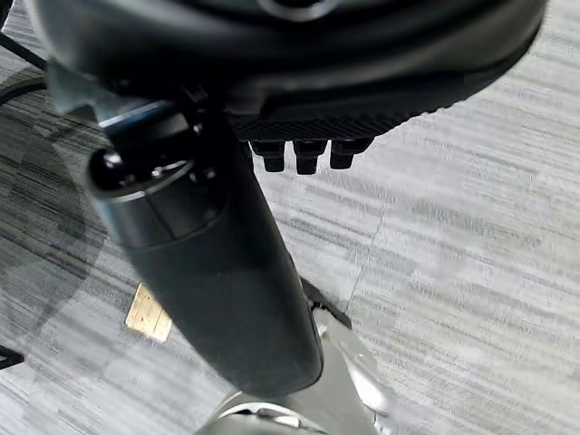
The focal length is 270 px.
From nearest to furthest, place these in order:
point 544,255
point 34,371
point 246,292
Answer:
point 246,292, point 544,255, point 34,371

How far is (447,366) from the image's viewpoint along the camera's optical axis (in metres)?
0.568

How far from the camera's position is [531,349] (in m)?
0.542

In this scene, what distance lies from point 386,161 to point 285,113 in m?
0.632

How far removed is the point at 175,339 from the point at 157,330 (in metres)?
0.055

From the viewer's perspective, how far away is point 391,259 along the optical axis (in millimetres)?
609

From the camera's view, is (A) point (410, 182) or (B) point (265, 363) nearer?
(B) point (265, 363)

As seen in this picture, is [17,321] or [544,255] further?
[17,321]

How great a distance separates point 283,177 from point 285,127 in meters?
0.615

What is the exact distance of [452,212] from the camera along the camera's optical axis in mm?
599

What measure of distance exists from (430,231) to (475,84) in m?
0.609

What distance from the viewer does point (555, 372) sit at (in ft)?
1.735

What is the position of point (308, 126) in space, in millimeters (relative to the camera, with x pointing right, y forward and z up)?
(5, 74, 27)

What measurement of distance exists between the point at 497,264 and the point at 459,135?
0.293 meters

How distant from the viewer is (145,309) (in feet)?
2.317

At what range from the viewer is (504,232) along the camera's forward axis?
1.889ft

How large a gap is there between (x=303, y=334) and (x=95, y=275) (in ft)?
2.793

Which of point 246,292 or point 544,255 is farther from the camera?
point 544,255

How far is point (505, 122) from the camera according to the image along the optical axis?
1.990ft

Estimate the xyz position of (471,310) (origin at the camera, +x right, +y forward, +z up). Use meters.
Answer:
(0.382, 0.570, -0.175)

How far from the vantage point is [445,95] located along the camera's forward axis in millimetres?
60

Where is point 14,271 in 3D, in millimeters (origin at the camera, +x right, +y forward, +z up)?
(-808, 796, -132)

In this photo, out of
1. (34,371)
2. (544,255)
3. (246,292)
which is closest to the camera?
(246,292)
